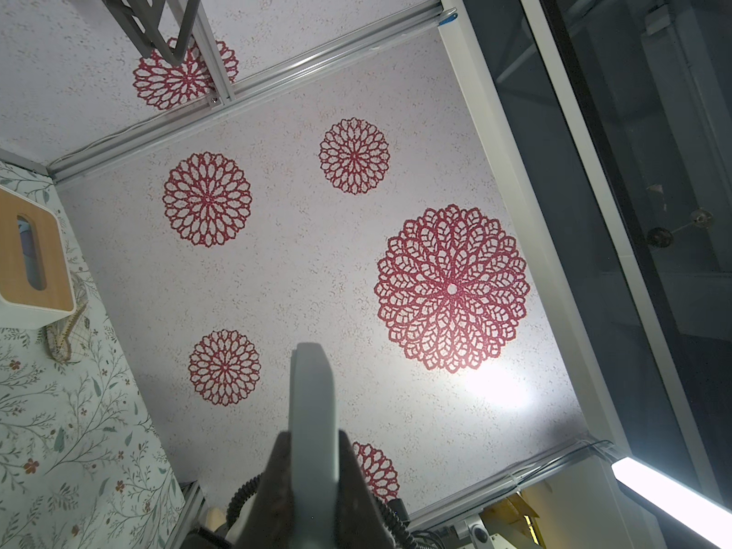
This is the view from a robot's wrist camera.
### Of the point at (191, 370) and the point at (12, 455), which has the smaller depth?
The point at (12, 455) is in front.

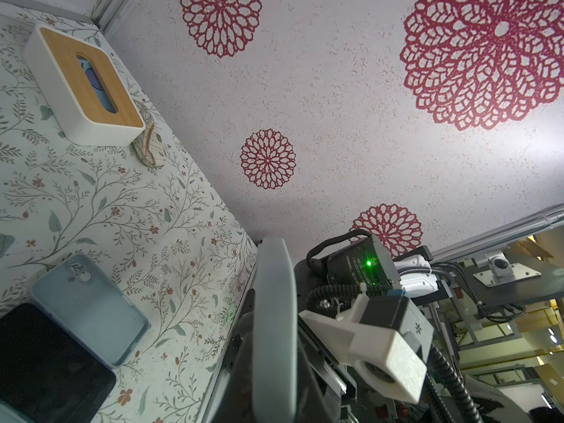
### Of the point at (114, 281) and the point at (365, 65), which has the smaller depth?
The point at (114, 281) is in front.

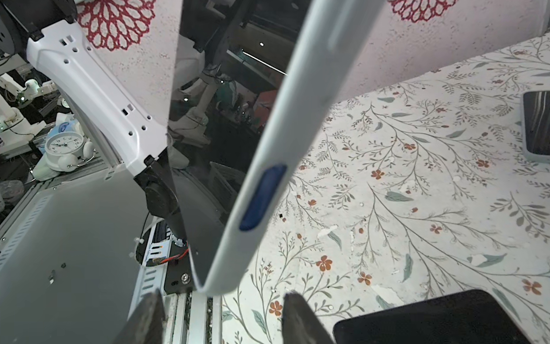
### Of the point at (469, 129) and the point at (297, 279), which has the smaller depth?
The point at (297, 279) is in front.

